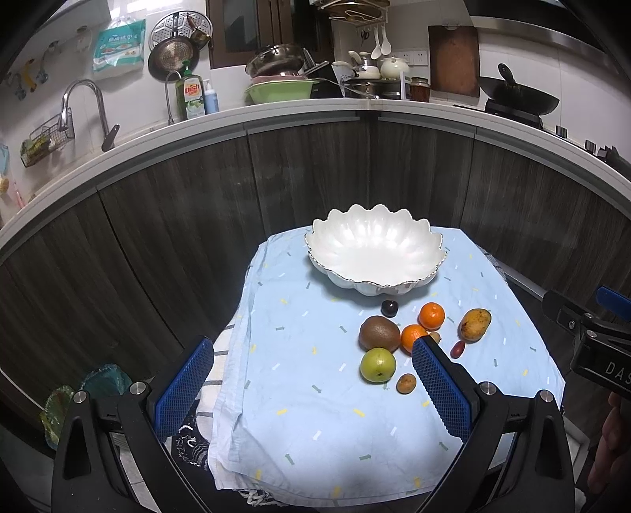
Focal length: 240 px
measured distance the white scalloped bowl @ (376, 252) to the light blue cloth @ (315, 414): 0.369 meters
the light blue cloth @ (315, 414) distance to camera: 0.270 meters
point (168, 264) z-depth: 0.562 meters
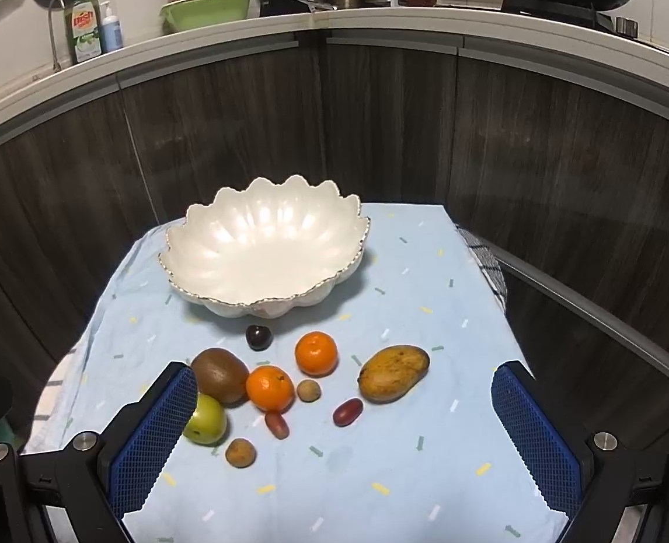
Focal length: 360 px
measured distance the kiwi @ (219, 374) to the light blue cloth @ (338, 499): 0.158 meters
the light blue cloth @ (338, 499) distance to camera: 0.260 meters
the green apple @ (205, 420) z-depth: 0.288 meters
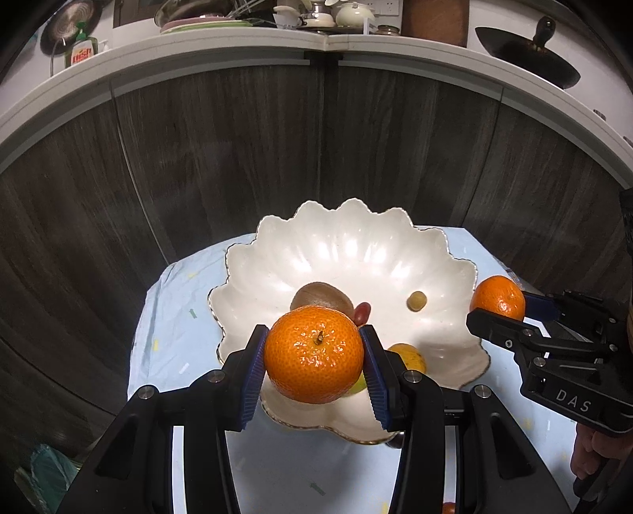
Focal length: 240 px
measured distance the mandarin @ (313, 355) to the scalloped bowl @ (356, 253): 0.245 meters
the mandarin @ (313, 355) distance to camera: 0.089 meters
the scalloped bowl @ (356, 253) z-depth: 0.322 meters
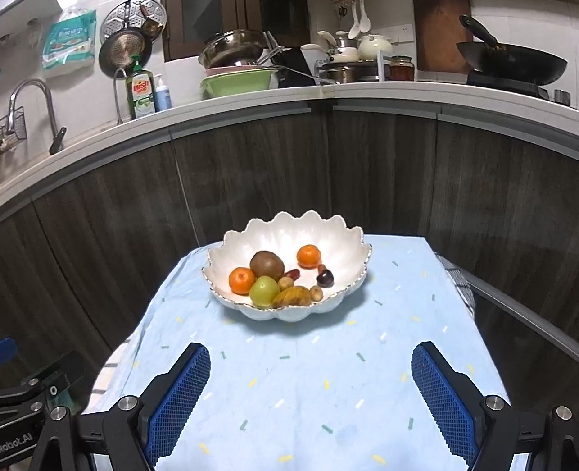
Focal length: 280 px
measured distance the light blue cloth @ (327, 407) to the white counter @ (261, 97): 0.674 meters
the light blue cloth @ (327, 407) distance to camera: 0.272 meters
the green fruit @ (263, 291) z-depth: 0.413 meters
